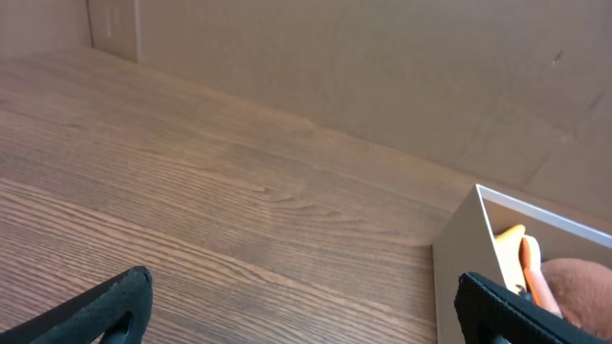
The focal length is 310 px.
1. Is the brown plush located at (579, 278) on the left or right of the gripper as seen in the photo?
Right for the brown plush located at (579, 278).
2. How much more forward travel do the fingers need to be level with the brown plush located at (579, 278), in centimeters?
About 15.6 centimeters along the axis.
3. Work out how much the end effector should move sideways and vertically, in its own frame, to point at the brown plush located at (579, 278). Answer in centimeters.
You'd move 26.8 centimeters right and 15.4 centimeters down.
